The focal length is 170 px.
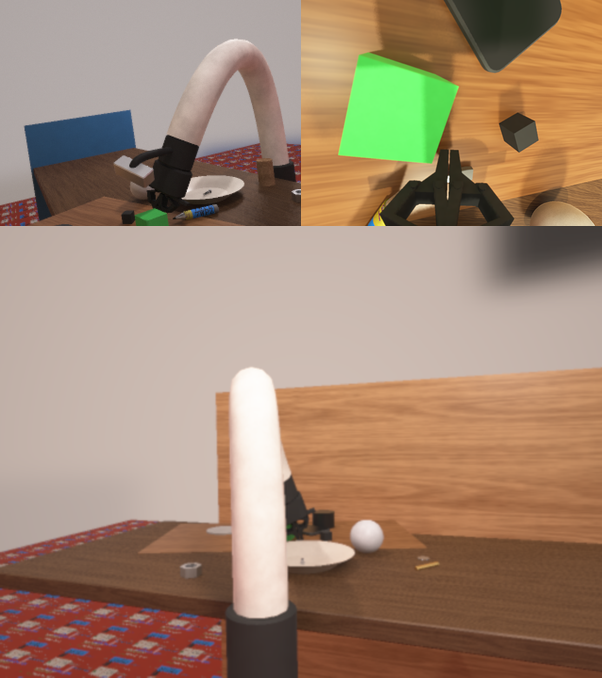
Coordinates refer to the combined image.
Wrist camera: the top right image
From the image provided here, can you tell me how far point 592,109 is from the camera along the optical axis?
0.188 m

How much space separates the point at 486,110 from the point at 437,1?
8.3 centimetres

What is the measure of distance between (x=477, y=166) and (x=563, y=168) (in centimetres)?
12.2

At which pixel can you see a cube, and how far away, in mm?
(395, 111), 74 mm

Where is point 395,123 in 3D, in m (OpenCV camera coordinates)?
(-0.024, 0.005, 0.076)

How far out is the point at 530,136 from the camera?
0.139m

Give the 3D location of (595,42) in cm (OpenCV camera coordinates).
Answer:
(13.1, -6.4, 15.7)

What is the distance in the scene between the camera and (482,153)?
0.155 metres

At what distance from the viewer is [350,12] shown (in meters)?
0.091

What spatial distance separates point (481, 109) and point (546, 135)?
0.086 meters

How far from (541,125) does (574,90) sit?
0.151 ft

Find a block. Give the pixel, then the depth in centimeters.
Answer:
[519, 131], 13.3 centimeters

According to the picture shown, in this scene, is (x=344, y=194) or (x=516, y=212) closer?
(x=344, y=194)

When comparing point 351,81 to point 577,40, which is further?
point 577,40

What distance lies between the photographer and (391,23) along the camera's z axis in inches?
3.88

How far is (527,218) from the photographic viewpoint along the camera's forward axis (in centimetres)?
21.8

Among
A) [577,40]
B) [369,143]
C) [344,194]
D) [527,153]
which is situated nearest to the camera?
[369,143]

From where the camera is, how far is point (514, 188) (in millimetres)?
187

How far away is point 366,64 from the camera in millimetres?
64
